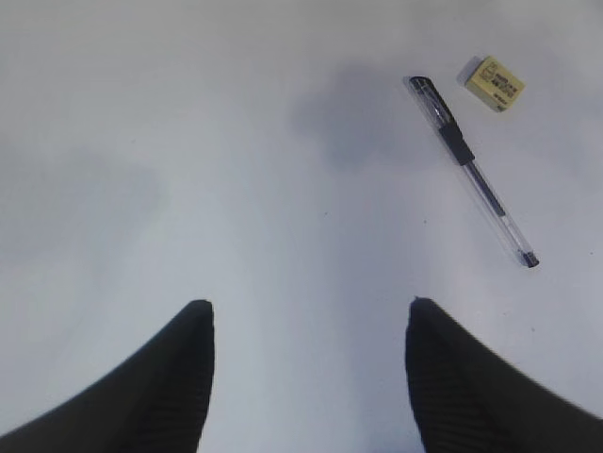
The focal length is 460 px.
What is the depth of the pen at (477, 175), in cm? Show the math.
True span: about 15.0 cm
Endpoints: (415, 76), (534, 266)
Span in the image = sqrt((534 - 415)^2 + (266 - 76)^2) = 224 px
Distance = focal length * true span / span in the image = 460 * 15.0 / 224 = 30.8 cm
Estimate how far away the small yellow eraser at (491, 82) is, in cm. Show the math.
True span: about 3.2 cm
Endpoints: (476, 70), (513, 100)
Span in the image = sqrt((513 - 476)^2 + (100 - 70)^2) = 48 px
Distance = focal length * true span / span in the image = 460 * 3.2 / 48 = 30.7 cm
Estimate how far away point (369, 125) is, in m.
0.314
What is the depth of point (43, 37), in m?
0.299
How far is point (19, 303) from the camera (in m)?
0.292
